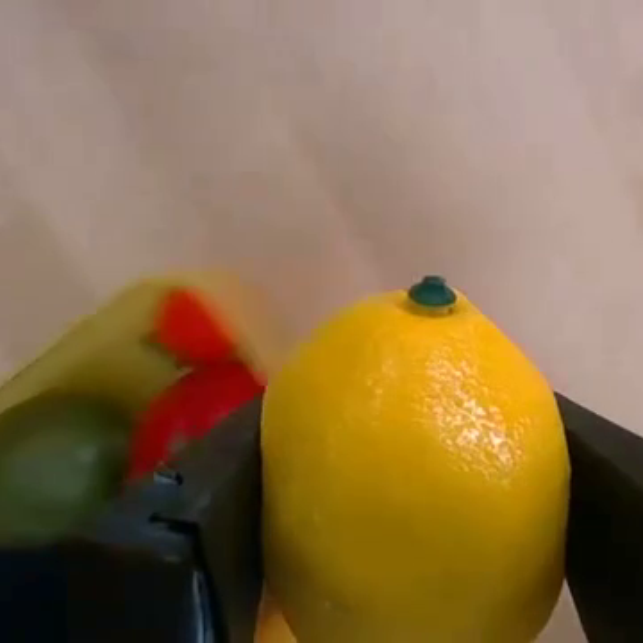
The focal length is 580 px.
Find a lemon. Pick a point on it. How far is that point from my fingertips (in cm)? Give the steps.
Where the fingertips would meet: at (409, 421), depth: about 10.9 cm
Lemon: at (415, 452), depth: about 7.4 cm
Forward = object depth - fingertip depth = 7.4 - 10.9 = -3.5 cm
Right of the fingertips: about -0.3 cm
Down from the fingertips: about -0.2 cm
Distance = sqrt(forward^2 + right^2 + down^2) = sqrt((-3.5)^2 + (-0.3)^2 + (-0.2)^2) = 3.5 cm
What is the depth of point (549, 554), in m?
0.080
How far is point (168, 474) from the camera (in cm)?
7.2
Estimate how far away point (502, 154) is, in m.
0.207
